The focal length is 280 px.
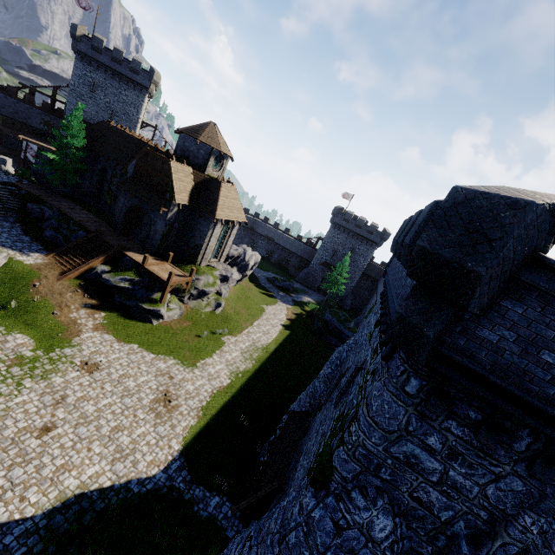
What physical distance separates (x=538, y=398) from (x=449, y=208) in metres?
3.52

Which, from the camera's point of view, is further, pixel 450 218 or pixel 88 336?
pixel 88 336

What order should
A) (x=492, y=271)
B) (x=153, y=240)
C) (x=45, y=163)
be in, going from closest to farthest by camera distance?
(x=492, y=271) < (x=153, y=240) < (x=45, y=163)

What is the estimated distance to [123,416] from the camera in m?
16.0

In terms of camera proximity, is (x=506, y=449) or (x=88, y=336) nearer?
(x=506, y=449)

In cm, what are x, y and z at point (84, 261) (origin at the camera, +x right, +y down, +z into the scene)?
(-1645, -137, 2366)

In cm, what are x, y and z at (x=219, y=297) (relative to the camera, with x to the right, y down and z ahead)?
(-638, 216, 3072)

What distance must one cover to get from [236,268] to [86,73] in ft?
124

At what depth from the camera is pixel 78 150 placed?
30656 millimetres

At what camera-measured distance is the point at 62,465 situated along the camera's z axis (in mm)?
12758

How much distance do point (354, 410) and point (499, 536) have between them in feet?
11.1

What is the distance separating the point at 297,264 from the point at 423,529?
189 ft

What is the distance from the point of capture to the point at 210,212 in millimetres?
27672

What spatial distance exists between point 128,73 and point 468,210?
2180 inches

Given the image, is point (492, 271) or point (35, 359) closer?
point (492, 271)

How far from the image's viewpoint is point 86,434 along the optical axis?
47.1 ft

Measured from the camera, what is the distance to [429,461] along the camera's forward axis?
5879 millimetres

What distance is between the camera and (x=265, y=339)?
102 ft

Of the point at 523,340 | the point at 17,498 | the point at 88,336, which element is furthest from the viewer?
the point at 88,336

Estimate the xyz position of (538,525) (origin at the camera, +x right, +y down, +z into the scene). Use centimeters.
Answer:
(492, 467, 524)

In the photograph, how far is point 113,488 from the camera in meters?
13.0

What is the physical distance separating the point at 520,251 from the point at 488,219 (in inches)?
26.1

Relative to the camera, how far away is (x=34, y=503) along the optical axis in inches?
444
